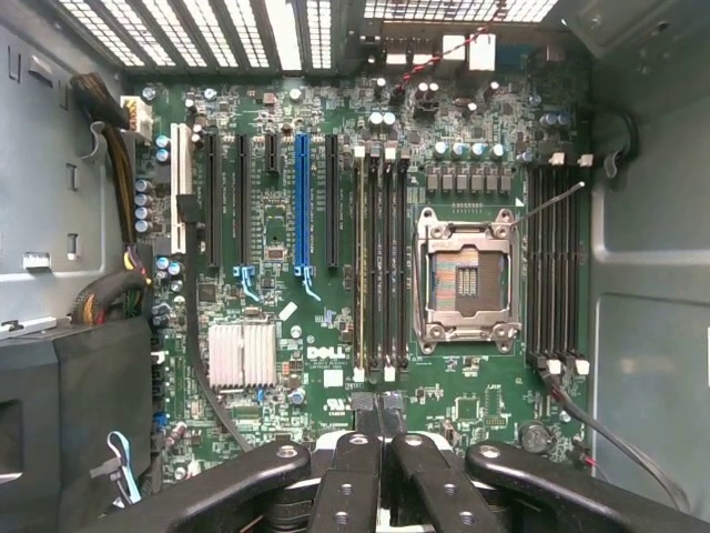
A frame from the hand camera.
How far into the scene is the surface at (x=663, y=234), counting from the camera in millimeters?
approx. 256 mm
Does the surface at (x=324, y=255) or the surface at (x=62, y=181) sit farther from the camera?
the surface at (x=324, y=255)
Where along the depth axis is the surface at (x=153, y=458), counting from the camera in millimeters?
approx. 296 mm
